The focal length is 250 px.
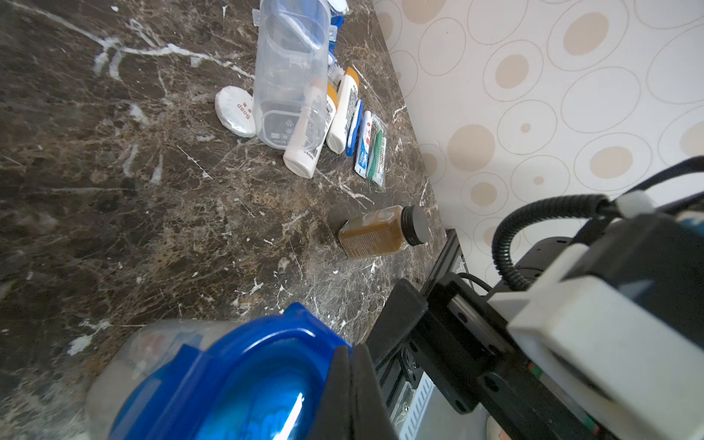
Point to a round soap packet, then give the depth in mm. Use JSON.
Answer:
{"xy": [234, 110], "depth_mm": 232}

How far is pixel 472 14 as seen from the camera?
0.512 metres

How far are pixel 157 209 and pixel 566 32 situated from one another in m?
0.682

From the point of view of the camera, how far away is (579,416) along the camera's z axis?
104 millimetres

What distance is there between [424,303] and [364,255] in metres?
0.181

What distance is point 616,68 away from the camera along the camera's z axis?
1.423ft

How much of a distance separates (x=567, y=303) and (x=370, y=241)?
0.767ft

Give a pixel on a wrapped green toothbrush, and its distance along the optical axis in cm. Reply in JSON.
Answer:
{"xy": [377, 156], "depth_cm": 40.7}

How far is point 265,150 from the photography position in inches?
10.43

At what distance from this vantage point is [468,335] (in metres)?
0.146

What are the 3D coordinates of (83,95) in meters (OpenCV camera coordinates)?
(-0.178, -0.078, 0.164)

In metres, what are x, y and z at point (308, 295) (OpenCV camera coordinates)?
(-0.045, 0.079, 0.273)

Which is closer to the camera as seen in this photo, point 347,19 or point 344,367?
point 344,367

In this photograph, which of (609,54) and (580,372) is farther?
(609,54)

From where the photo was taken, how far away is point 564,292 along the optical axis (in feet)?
0.223

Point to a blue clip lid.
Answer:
(236, 381)

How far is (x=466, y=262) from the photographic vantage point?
2.307 feet

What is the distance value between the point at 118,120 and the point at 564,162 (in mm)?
705

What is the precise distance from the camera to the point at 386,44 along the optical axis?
61.7cm

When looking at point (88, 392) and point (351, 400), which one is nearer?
point (351, 400)

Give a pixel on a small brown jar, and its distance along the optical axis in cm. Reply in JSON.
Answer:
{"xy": [381, 233], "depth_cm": 28.4}
